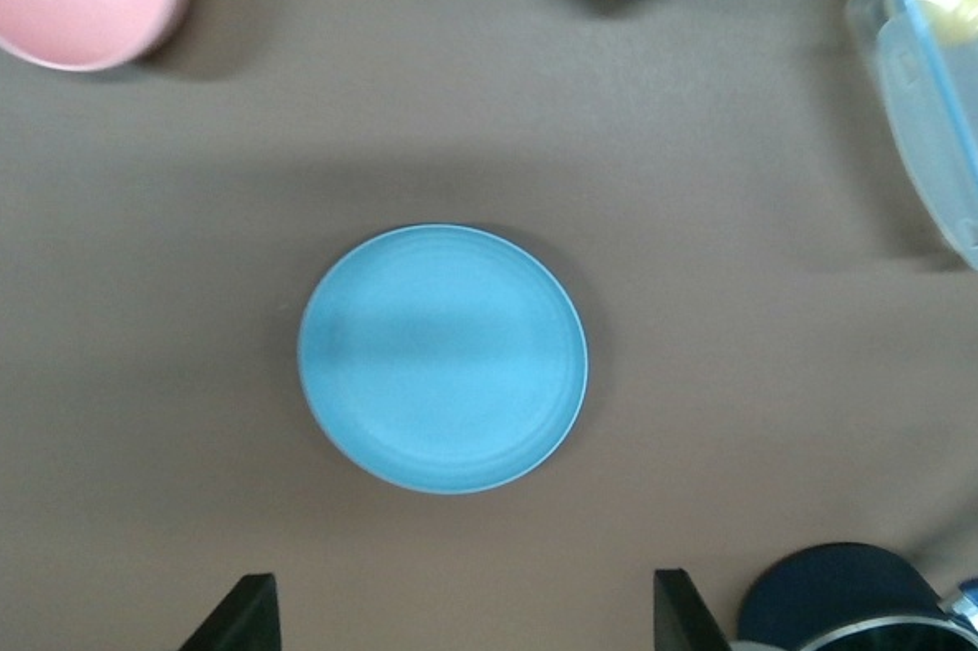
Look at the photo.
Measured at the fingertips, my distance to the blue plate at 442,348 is 11.9 in.
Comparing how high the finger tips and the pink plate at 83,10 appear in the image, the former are lower.
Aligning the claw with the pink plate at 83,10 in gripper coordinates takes 9.6 in to the left and 9.3 in up.
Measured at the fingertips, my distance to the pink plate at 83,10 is 16.5 in.
